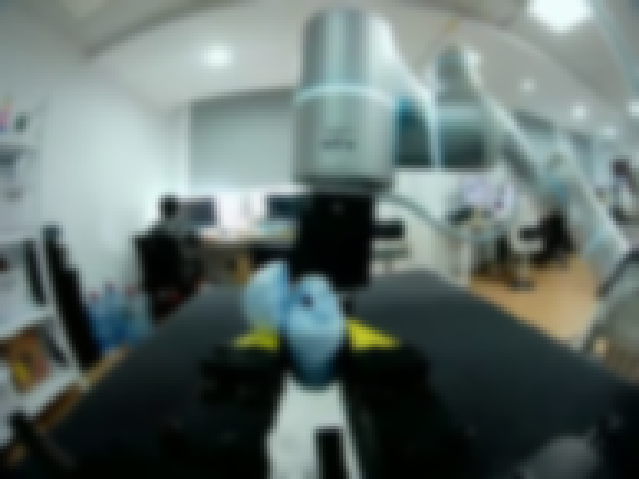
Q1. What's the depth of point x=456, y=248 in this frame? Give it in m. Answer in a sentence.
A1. That's 2.75 m.

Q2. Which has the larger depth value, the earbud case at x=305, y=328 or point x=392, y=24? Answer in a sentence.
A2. Point x=392, y=24 is deeper.

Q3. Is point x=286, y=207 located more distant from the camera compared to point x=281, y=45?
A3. yes

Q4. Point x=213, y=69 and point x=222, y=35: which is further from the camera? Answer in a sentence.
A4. My answer is point x=213, y=69.

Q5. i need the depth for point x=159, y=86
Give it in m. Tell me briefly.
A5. 1.99 m or so.

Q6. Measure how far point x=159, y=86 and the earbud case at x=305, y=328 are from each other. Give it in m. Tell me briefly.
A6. Somewhere around 3.13 m.

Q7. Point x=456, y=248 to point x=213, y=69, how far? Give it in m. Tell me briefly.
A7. Roughly 3.43 m in a straight line.

